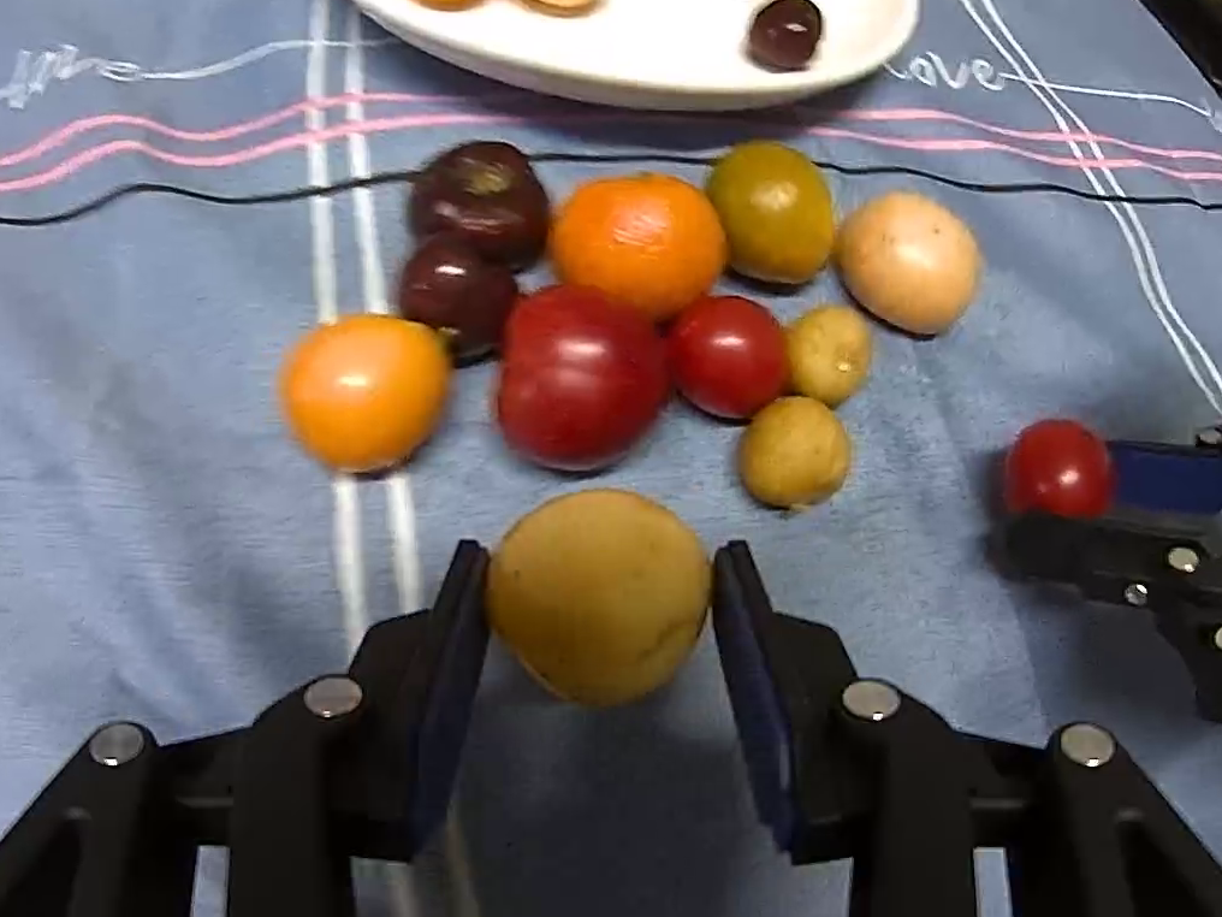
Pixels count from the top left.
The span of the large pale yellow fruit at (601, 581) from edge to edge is 34 millimeters.
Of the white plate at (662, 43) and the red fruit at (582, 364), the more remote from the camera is the white plate.
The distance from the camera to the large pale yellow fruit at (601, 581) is 106 millimeters.
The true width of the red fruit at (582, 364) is 38 millimeters.
